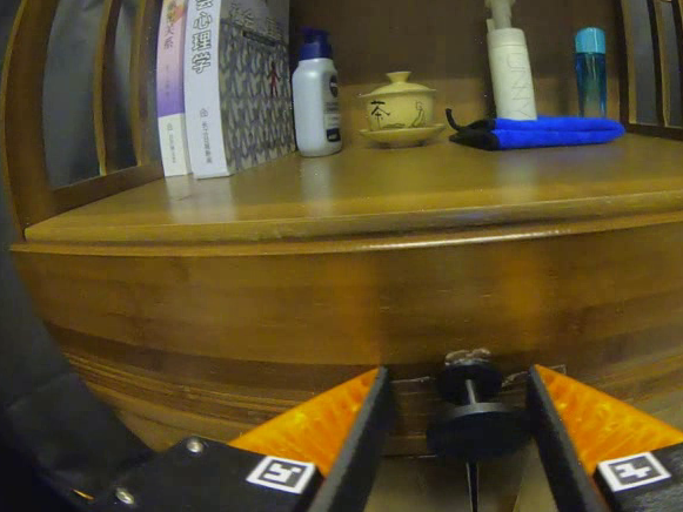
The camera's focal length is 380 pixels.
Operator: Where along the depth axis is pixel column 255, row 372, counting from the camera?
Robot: Close to 16.8 centimeters.
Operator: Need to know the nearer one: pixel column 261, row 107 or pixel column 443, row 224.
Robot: Pixel column 443, row 224 is closer to the camera.
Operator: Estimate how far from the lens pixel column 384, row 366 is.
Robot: Pixel column 384, row 366 sits about 15.2 centimeters away.
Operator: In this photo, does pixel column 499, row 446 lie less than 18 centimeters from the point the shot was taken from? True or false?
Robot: True.
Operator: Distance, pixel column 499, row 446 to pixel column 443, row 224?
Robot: Estimated: 9.6 centimeters.
